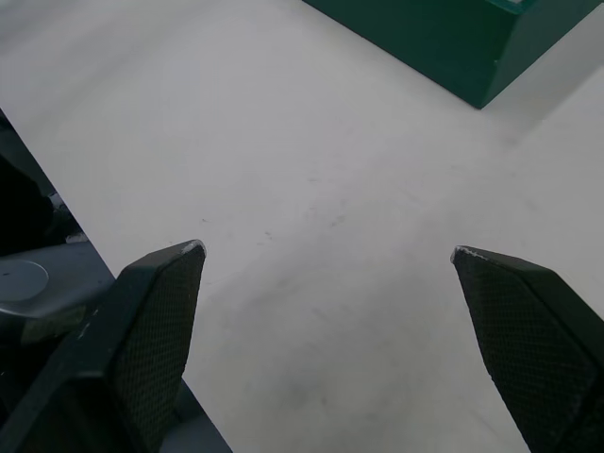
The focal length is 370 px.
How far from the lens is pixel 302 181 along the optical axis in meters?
0.19

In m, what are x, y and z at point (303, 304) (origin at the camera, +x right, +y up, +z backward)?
(0.001, -0.035, -0.165)

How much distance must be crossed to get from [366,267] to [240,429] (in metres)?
0.09

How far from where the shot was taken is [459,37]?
17.1 centimetres

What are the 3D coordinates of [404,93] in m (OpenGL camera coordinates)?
(0.058, 0.074, -0.206)

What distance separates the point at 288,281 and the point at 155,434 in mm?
106

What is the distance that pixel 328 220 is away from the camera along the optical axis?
0.18 metres

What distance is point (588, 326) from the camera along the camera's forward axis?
0.06 meters

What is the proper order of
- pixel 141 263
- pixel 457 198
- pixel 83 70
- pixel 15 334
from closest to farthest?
pixel 141 263
pixel 457 198
pixel 83 70
pixel 15 334

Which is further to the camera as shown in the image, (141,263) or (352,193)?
(352,193)

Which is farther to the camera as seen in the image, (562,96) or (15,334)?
(15,334)

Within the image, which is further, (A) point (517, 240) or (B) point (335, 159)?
(B) point (335, 159)

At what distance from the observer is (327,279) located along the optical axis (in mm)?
168

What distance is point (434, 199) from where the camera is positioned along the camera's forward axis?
175 mm

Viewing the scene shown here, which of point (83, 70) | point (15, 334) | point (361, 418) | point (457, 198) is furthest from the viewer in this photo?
point (15, 334)

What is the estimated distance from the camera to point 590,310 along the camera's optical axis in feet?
0.22

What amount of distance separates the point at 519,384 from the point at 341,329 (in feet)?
0.29

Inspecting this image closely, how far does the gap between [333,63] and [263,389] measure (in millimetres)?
185

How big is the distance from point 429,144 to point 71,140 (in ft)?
0.72

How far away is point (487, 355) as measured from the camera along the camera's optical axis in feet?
0.28

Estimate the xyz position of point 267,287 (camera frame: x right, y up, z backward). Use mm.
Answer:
(-15, -29, -171)

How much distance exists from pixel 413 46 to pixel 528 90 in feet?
0.21

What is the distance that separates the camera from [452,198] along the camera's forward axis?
0.568ft
